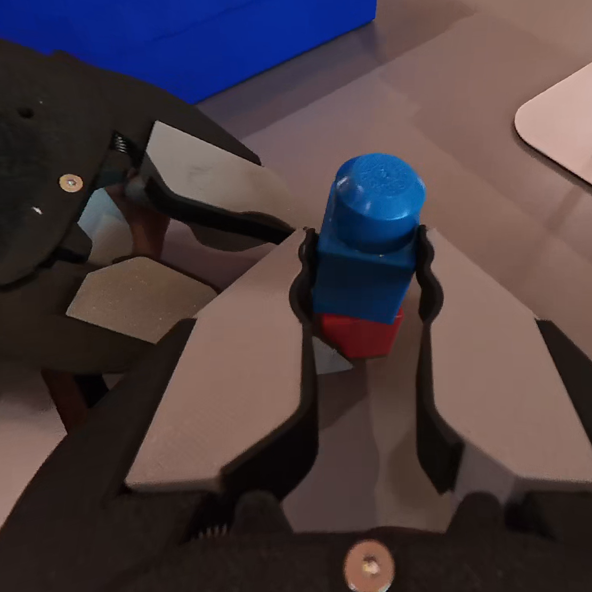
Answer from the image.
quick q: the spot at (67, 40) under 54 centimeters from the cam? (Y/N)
Y
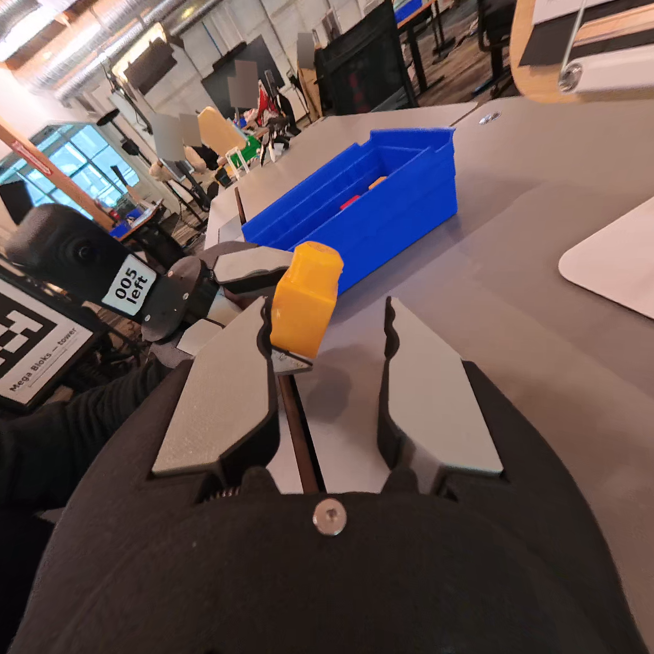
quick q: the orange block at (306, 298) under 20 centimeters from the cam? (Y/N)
Y
